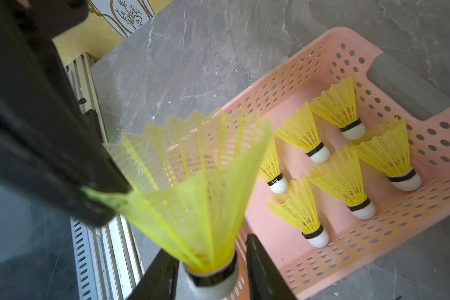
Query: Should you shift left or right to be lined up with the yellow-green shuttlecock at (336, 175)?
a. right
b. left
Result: a
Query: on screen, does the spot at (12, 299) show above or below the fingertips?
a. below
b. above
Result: a
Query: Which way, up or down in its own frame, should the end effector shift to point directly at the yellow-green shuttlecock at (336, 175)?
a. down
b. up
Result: a
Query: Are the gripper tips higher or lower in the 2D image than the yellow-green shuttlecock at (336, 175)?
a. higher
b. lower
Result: b
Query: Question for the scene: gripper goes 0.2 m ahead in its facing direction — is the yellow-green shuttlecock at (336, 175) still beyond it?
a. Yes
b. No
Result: b
